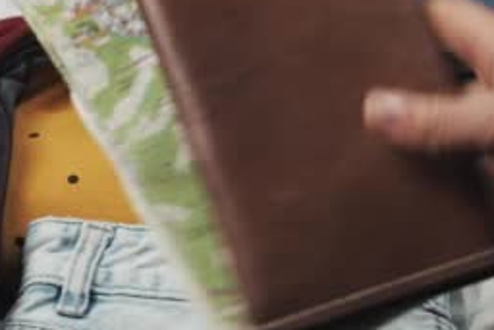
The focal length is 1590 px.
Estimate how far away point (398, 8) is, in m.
0.627
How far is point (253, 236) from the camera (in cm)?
59.7
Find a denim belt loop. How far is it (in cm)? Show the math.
Pixel: (83, 271)
Edge pixels: (68, 315), (97, 224)
Size in the image = sqrt((97 - 68)^2 + (315 - 224)^2) = 96 px
Physical size ≈ 4.6 cm
Depth = focal length * physical size / size in the image = 1590 * 4.6 / 96 = 76.2 cm
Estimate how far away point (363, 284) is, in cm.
60.6
